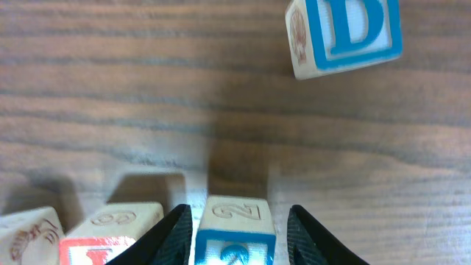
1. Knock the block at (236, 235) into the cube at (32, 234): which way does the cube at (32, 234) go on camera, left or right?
left
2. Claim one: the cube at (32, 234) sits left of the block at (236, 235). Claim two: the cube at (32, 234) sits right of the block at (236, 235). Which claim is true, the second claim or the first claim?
the first claim
